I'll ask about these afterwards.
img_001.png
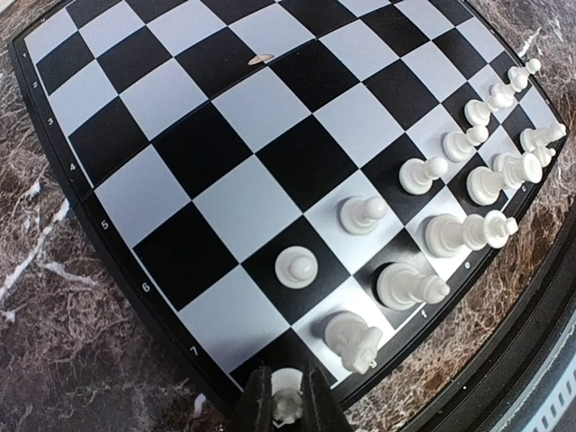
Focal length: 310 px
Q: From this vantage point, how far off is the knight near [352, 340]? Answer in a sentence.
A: The knight near [352, 340] sits about 9.8 centimeters away.
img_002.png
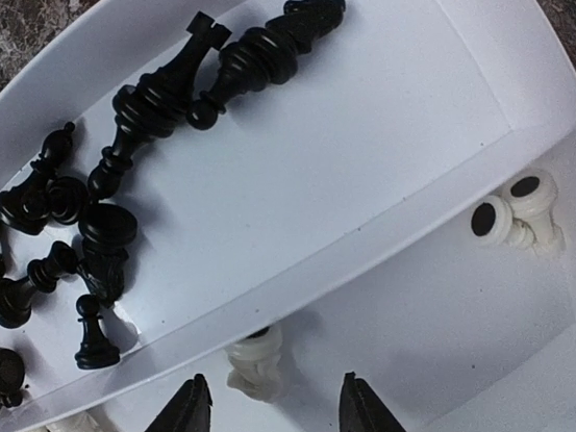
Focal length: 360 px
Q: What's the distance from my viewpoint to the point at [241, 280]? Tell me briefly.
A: About 10.4 centimeters from the camera.
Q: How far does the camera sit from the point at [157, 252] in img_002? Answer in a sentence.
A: The point at [157, 252] in img_002 sits about 10.3 centimeters away.
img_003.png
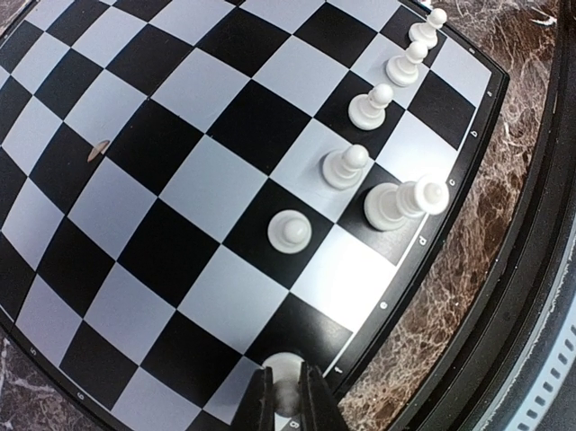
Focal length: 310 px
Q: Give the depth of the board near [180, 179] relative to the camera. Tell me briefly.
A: Approximately 11.6 centimeters.
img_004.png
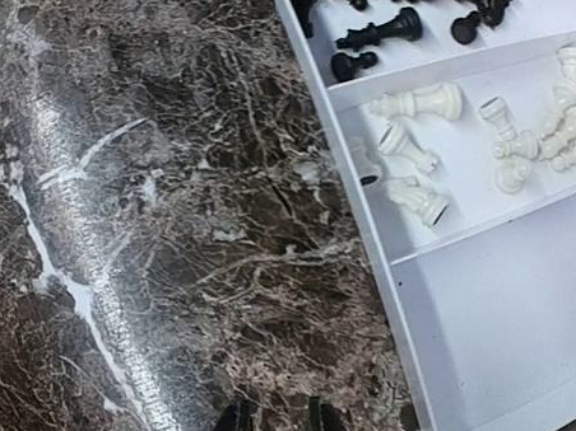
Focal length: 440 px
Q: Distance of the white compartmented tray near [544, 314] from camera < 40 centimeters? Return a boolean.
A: true
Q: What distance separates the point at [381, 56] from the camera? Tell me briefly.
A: Maybe 22.0 centimeters.
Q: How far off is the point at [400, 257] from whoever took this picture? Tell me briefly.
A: 20.3 centimeters from the camera.
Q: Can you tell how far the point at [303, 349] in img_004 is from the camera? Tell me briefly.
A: About 20.1 centimeters.
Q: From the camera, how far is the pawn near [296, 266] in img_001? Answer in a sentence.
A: The pawn near [296, 266] in img_001 sits about 11.3 centimeters away.
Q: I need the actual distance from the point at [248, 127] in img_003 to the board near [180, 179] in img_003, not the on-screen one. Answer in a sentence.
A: I'd say 3.4 centimeters.
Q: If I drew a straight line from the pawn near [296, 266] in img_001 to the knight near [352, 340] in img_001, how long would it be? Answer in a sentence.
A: It's about 3.4 centimeters.
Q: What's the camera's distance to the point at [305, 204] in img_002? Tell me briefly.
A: Estimated at 10.1 centimeters.
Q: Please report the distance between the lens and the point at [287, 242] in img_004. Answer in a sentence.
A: Its depth is about 20.8 centimeters.
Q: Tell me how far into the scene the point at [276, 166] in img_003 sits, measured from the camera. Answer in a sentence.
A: It's 11.9 centimeters away.
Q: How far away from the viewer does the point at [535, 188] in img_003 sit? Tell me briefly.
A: 14.7 centimeters from the camera.
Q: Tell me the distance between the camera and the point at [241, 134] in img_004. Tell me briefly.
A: 21.5 centimeters from the camera.
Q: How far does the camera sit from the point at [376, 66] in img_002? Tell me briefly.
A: Roughly 9.5 centimeters from the viewpoint.
